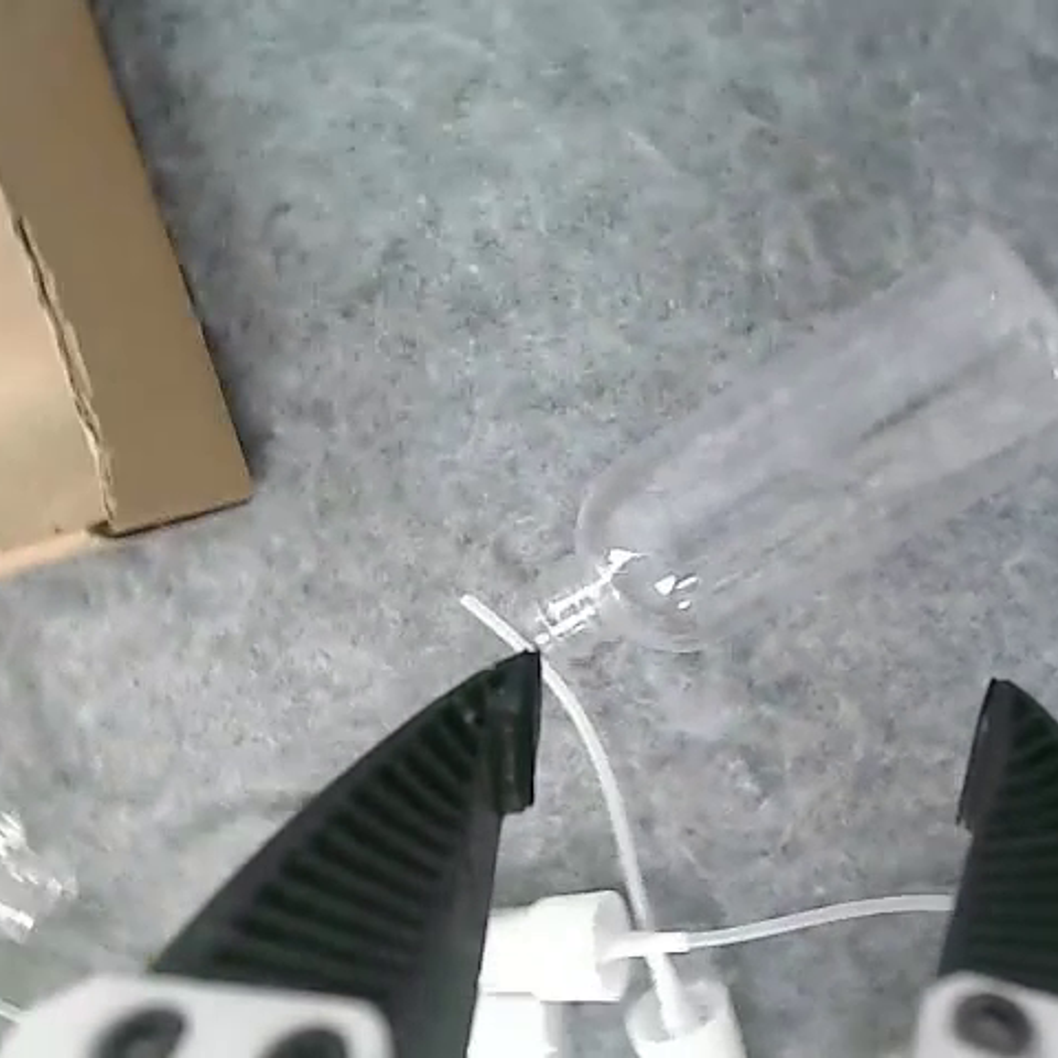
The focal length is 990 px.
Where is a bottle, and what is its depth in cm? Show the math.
Position in the image: (942, 386)
Endpoints: (734, 383), (852, 567)
Apparent size = sqrt((852 - 734)^2 + (567 - 383)^2) = 219 px
Physical size ≈ 4.8 cm
Distance from the camera = focal length * physical size / apparent size = 990 * 4.8 / 219 = 21.7 cm
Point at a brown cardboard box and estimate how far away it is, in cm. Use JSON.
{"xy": [124, 375], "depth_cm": 19.5}
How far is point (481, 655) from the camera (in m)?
0.234
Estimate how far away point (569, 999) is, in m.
0.225
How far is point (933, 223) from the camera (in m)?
0.204
